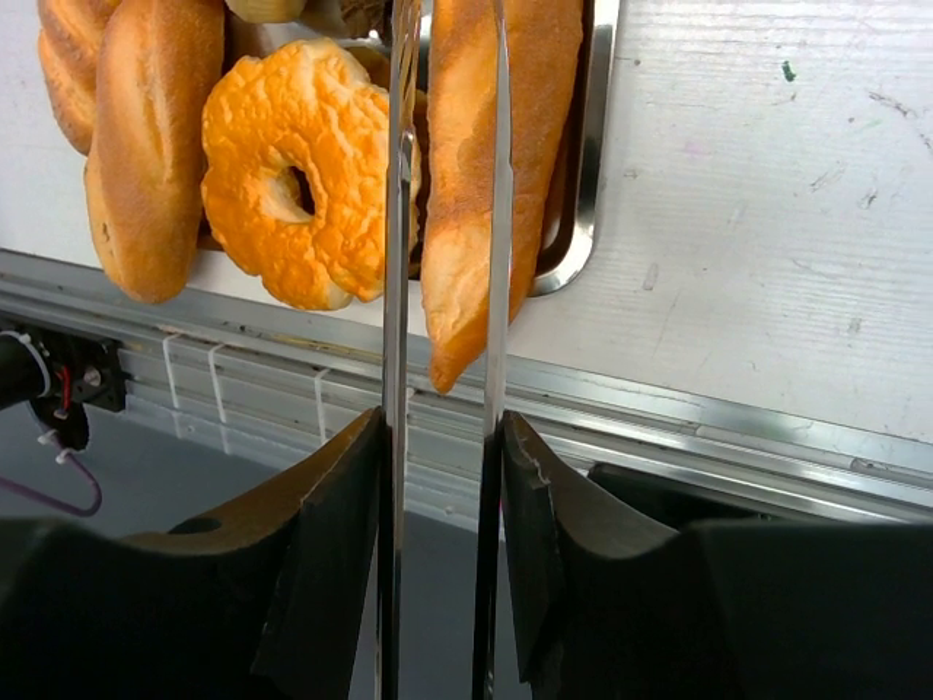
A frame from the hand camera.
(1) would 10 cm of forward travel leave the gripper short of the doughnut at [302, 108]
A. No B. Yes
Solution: B. Yes
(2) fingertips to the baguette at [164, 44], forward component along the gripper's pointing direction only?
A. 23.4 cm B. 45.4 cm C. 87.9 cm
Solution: A. 23.4 cm
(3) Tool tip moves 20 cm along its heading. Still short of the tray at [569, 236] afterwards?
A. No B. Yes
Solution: A. No
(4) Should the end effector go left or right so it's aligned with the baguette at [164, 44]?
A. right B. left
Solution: B. left
